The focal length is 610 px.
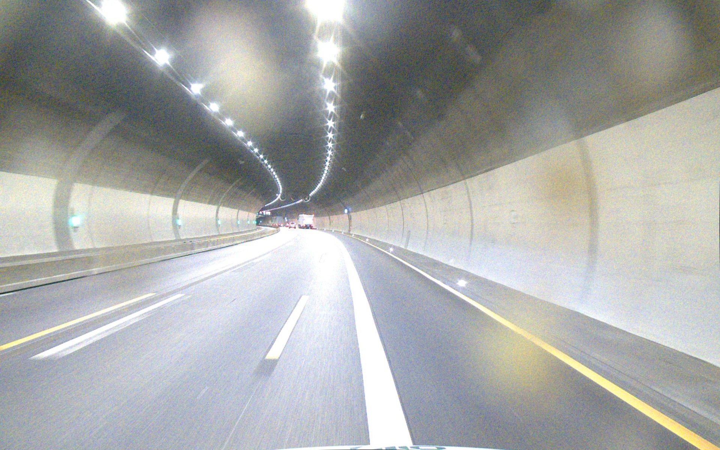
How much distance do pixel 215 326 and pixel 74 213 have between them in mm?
22421

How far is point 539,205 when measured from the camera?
13725 mm

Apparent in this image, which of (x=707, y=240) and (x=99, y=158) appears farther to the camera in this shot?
(x=99, y=158)

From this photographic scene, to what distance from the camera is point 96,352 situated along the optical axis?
23.2 feet

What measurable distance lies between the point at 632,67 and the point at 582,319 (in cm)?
394

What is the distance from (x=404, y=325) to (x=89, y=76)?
17.7 m

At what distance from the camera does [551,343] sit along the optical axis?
804 cm

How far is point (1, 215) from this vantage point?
869 inches

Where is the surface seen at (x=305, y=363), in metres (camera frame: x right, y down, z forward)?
(-0.68, 1.53, 6.79)

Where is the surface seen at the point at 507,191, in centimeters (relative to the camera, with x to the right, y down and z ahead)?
(379, -76, 1620)

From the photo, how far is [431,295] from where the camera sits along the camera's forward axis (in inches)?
537

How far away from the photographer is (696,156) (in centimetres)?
757

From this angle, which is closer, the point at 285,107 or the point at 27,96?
the point at 27,96

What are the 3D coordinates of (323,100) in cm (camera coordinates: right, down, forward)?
(-212, -581, 3052)

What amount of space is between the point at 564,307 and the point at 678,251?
3734mm

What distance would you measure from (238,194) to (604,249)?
67671mm

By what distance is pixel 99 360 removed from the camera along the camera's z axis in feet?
21.9

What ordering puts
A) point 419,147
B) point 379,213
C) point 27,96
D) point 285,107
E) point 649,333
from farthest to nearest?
1. point 379,213
2. point 285,107
3. point 419,147
4. point 27,96
5. point 649,333

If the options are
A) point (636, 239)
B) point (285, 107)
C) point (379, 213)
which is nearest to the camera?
point (636, 239)

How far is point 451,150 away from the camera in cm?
2077

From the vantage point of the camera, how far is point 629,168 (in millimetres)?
9279

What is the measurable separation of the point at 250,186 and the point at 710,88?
2920 inches

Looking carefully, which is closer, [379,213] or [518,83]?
[518,83]
